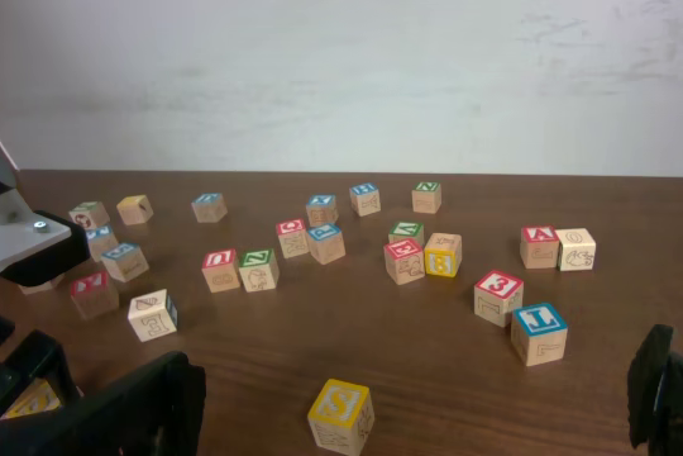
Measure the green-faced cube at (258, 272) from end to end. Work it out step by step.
True size ≈ 4.0 cm
Endpoints: (255, 251), (262, 289)
Apparent size = sqrt((262 - 255)^2 + (289 - 251)^2) = 39 px
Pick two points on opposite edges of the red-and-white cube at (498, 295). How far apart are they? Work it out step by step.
True size ≈ 4.0 cm
Endpoints: (488, 319), (507, 275)
Apparent size = sqrt((507 - 488)^2 + (319 - 275)^2) = 48 px
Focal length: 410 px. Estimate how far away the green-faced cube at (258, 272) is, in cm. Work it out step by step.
Depth = focal length * true size / apparent size = 410 * 4.0 / 39 = 42.1 cm
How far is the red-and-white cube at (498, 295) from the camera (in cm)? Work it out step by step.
Depth = focal length * true size / apparent size = 410 * 4.0 / 48 = 34.2 cm
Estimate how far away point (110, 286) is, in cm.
41.0
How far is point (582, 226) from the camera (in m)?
0.466
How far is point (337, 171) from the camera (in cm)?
68.7
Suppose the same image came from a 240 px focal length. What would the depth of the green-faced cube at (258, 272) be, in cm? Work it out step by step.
Depth = focal length * true size / apparent size = 240 * 4.0 / 39 = 24.6 cm
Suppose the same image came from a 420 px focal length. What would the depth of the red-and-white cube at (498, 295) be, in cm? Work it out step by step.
Depth = focal length * true size / apparent size = 420 * 4.0 / 48 = 35.0 cm
